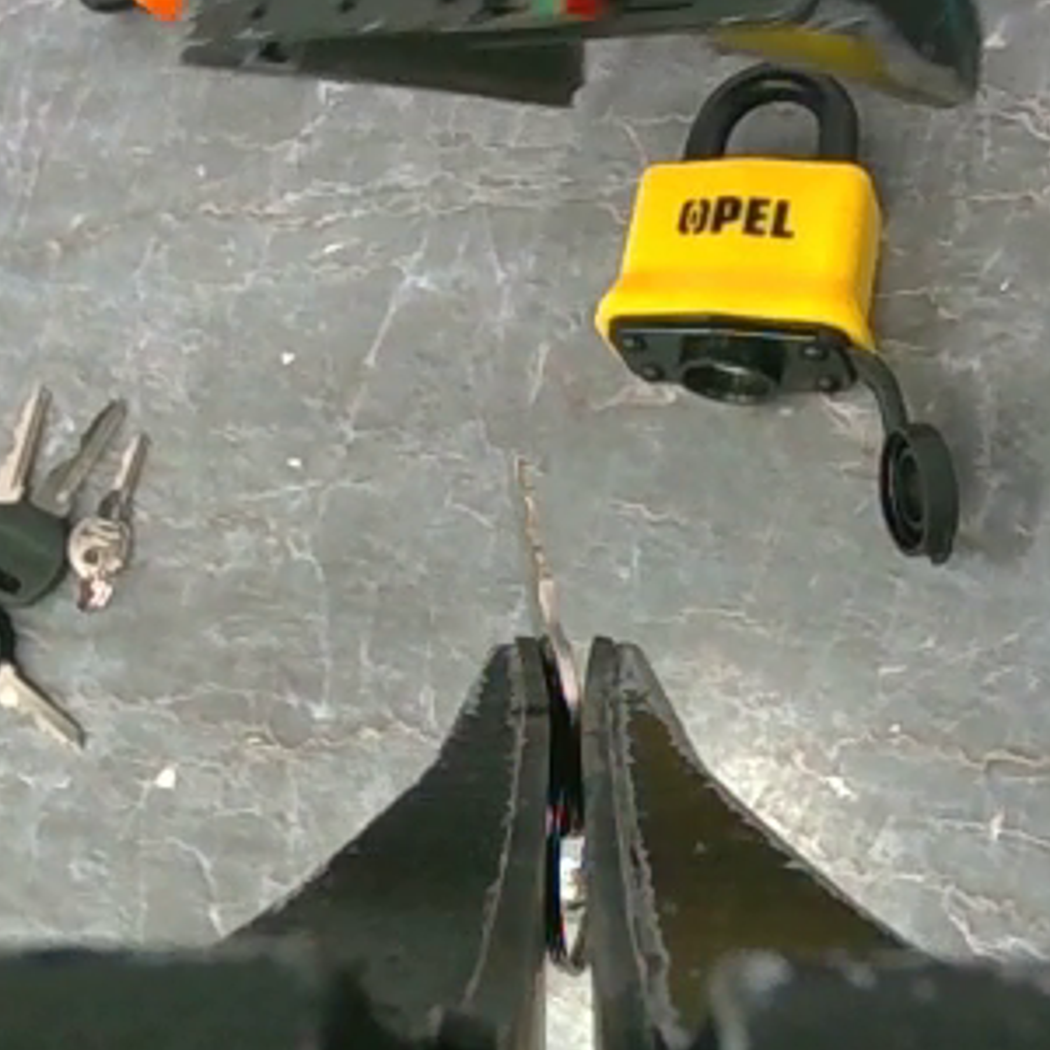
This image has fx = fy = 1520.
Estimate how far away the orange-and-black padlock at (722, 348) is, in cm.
29.2
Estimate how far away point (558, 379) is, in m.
0.31
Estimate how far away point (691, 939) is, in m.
0.08
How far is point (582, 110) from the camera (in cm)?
32.8
